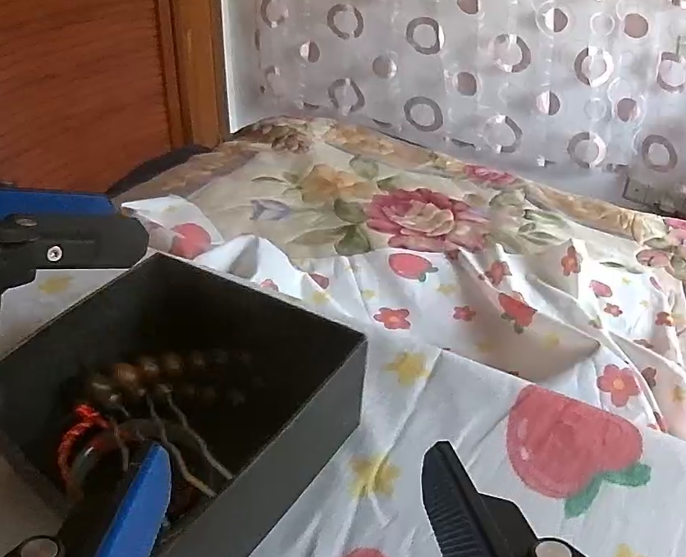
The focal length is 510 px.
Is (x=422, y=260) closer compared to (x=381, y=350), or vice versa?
(x=381, y=350)

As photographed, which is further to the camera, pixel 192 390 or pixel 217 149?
pixel 217 149

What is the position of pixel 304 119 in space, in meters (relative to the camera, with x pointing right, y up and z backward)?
(-0.101, 0.440, -1.347)

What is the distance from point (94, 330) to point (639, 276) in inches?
37.40

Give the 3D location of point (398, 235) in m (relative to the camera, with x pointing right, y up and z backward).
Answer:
(0.102, 0.079, -0.930)

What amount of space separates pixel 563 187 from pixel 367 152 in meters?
0.996

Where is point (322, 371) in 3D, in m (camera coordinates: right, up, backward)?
(-0.008, -0.039, -0.213)

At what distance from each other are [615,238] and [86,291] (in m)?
1.021

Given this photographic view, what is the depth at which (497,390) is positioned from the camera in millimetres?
256

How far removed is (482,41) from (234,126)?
1.204 meters

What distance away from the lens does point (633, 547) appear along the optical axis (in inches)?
6.88

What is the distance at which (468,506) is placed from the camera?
0.294ft

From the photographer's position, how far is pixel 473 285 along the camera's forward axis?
2.580ft

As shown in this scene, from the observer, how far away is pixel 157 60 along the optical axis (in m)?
1.115

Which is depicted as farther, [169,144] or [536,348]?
[169,144]

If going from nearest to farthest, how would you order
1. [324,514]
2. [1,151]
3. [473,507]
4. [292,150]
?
[473,507], [324,514], [1,151], [292,150]

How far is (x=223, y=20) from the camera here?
6.635ft

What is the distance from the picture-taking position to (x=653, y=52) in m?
1.405

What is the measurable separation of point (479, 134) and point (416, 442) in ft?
6.023

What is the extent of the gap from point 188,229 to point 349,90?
1356 mm

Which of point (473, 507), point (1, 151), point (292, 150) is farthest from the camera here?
point (292, 150)

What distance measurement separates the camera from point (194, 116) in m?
1.293

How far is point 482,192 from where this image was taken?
3.701ft
